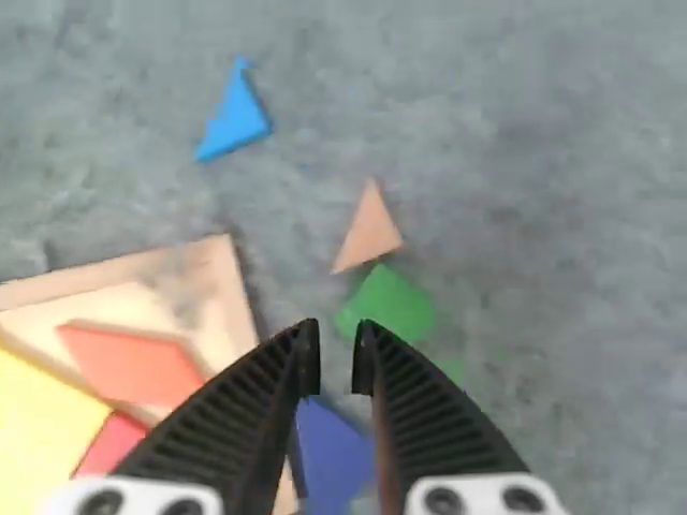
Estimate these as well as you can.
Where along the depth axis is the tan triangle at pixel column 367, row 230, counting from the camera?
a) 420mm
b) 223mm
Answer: b
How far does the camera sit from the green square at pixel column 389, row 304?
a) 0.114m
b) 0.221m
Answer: b
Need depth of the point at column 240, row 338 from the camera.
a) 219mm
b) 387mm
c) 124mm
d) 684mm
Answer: a
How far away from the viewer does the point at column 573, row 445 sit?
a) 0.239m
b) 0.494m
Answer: a
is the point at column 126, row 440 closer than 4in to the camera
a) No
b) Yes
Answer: a
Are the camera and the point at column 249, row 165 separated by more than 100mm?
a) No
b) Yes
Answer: b
